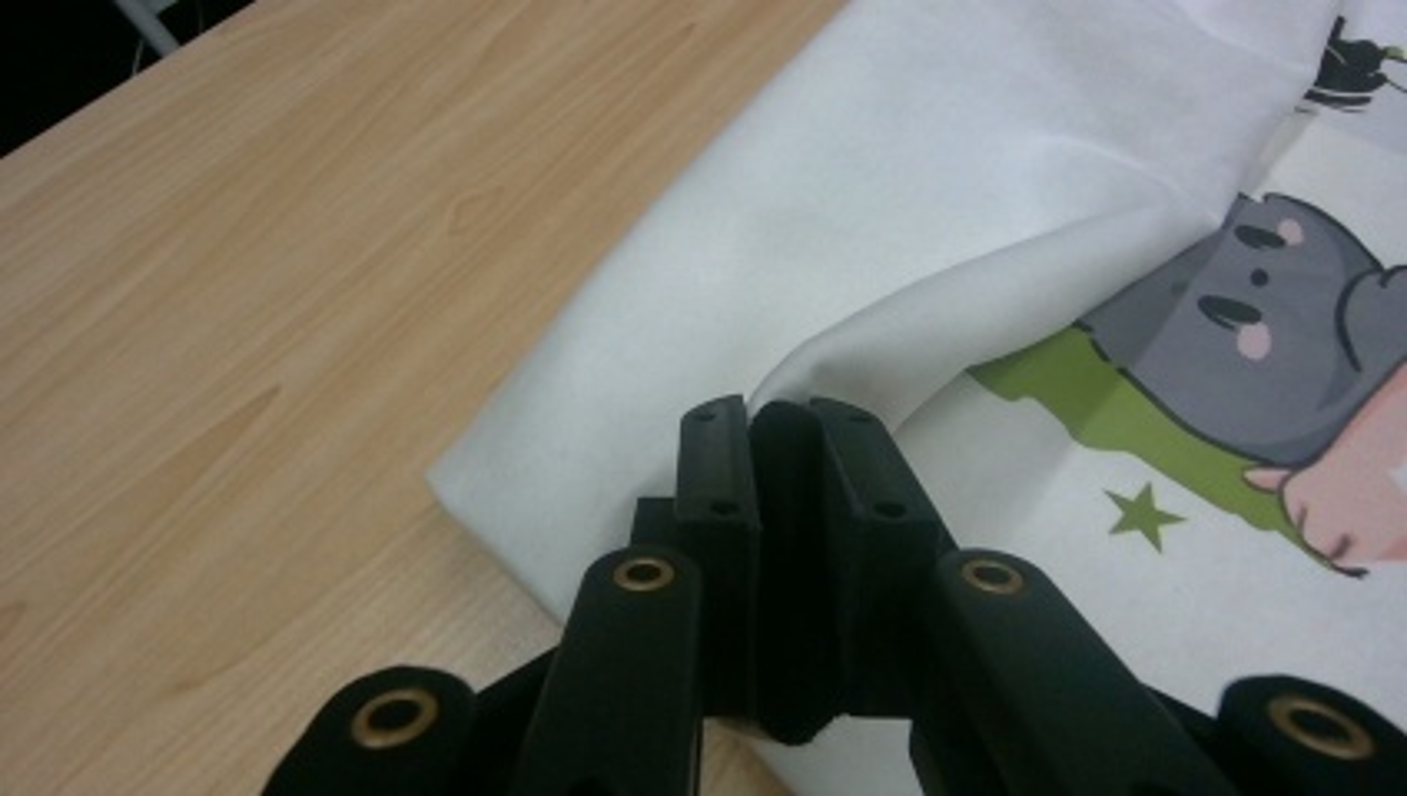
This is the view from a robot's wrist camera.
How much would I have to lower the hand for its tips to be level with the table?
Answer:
The tips are 1.6 in up.
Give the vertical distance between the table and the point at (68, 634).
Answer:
Its height is 0.0 in.
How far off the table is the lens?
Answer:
The camera is at 5.5 in.
